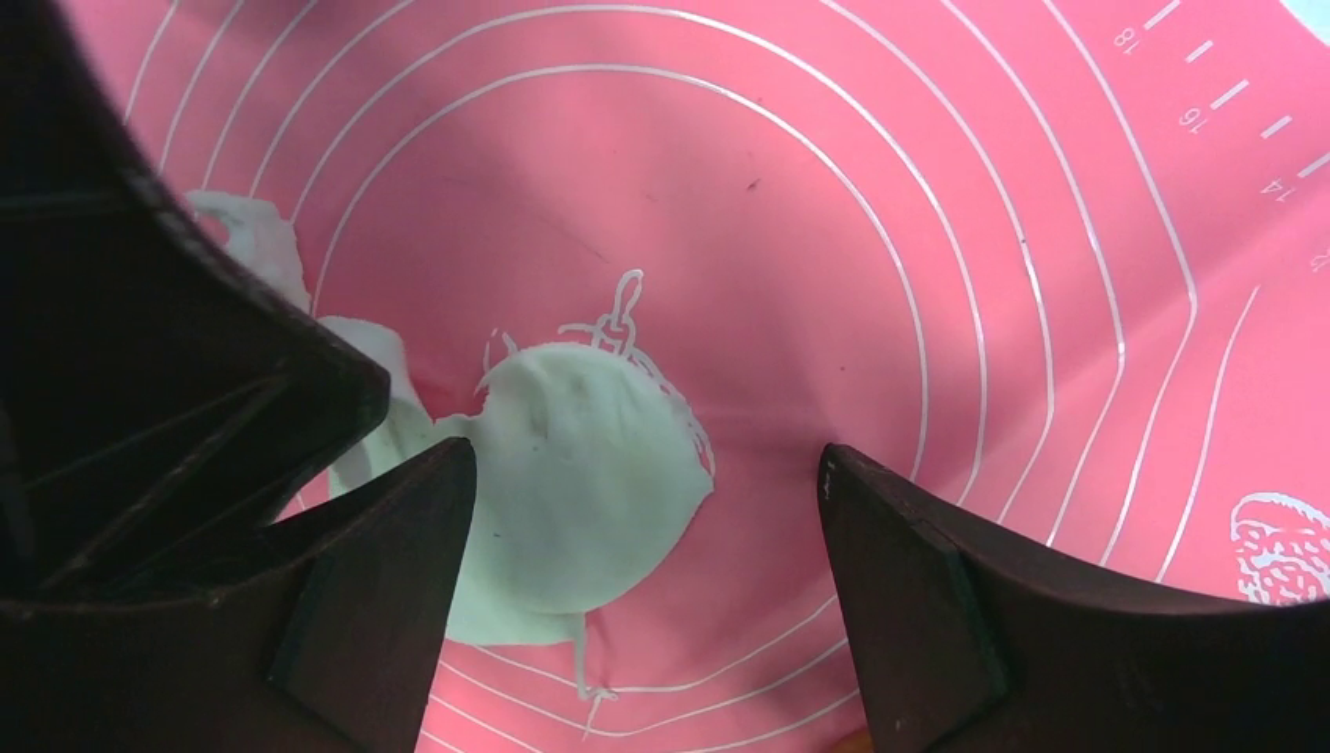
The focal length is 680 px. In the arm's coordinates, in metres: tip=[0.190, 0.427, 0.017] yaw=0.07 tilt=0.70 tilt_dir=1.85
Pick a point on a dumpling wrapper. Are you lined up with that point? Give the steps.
Dumpling wrapper: at (581, 502)
Spot straight below the gripper: (650, 452)
Offset right in the picture ≈ -0.017 m
Offset up in the picture ≈ -0.013 m
Picture right, in the arm's axes = (cos(yaw), sin(yaw)) = (cos(0.07), sin(0.07)) = (0.998, 0.070)
Picture up, in the arm's axes = (-sin(yaw), cos(yaw)) = (-0.070, 0.998)
Move = offset right × picture right + offset up × picture up = -0.017 × (0.998, 0.070) + (-0.013) × (-0.070, 0.998) = (-0.016, -0.014) m
New position = tip + move = (0.190, 0.427) + (-0.016, -0.014) = (0.174, 0.413) m
Length of the move = √((-0.016)² + (-0.014)²) = 0.021 m
Lined up (within 0.02 m)? 0.021 ≥ 0.02, so no
